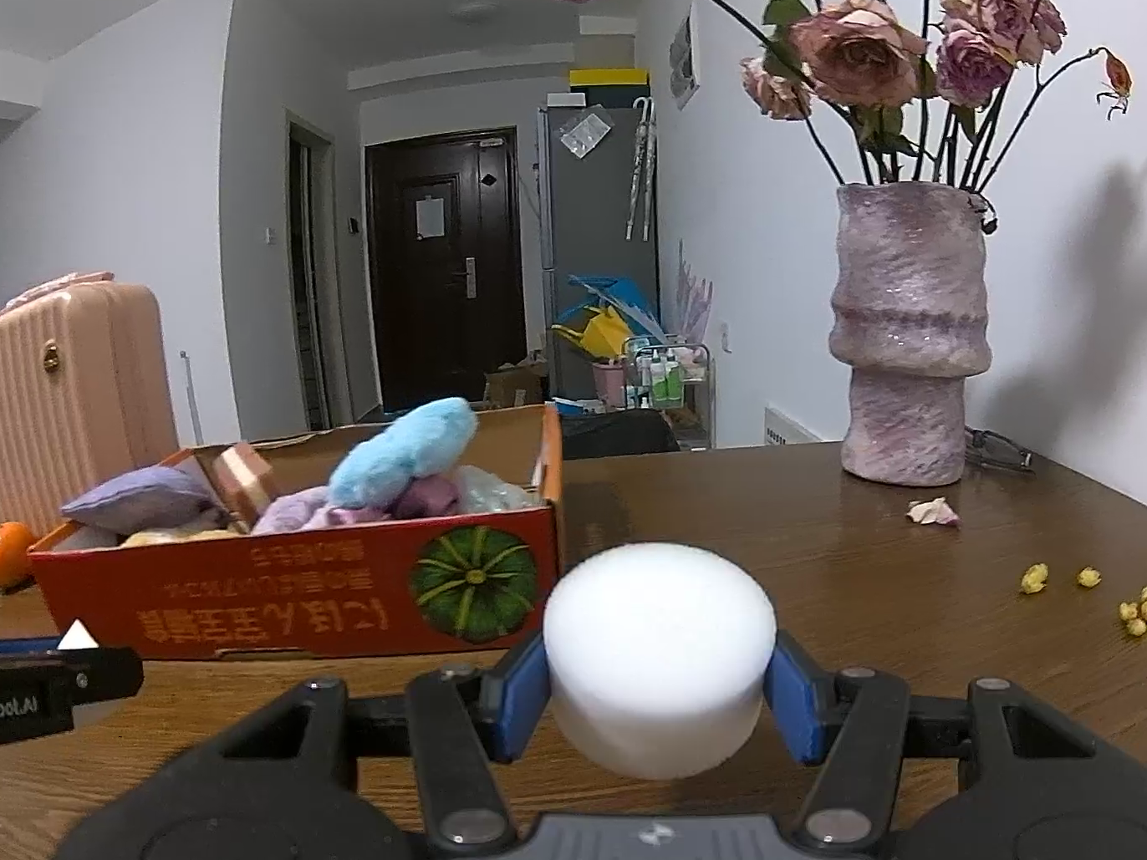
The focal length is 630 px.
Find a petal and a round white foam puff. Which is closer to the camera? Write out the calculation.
Petal: at (932, 511), depth: about 40.6 cm
Round white foam puff: at (660, 655), depth: about 12.4 cm
Compare the depths: 12.4 < 40.6
Closer to the camera: round white foam puff
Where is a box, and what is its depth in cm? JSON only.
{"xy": [306, 605], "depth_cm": 25.9}
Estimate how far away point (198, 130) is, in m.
1.824
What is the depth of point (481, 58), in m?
3.561
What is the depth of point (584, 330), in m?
2.734
